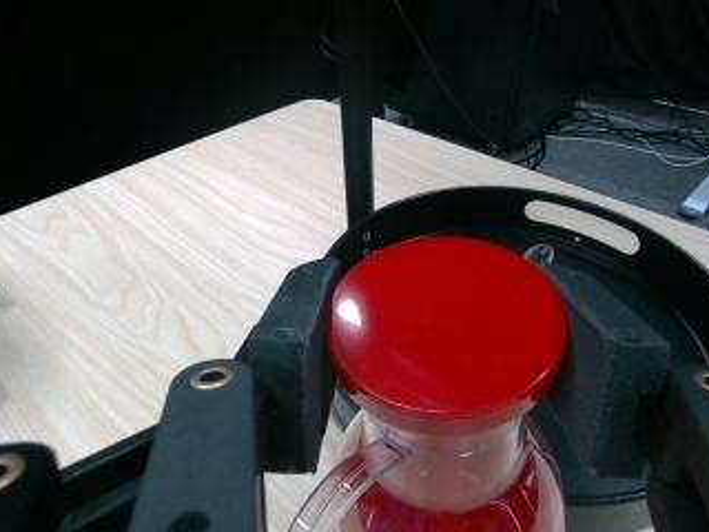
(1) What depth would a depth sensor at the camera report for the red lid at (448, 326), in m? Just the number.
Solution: 0.078
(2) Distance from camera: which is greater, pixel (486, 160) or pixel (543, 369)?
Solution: pixel (486, 160)
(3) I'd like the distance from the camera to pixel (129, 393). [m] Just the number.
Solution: 0.292
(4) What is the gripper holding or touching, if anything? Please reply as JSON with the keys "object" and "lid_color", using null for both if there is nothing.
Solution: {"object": "clear jug", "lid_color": "red"}
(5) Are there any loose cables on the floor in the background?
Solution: Yes, there are some cables lying on the floor.
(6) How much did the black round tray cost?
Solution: Can't tell from the photo.
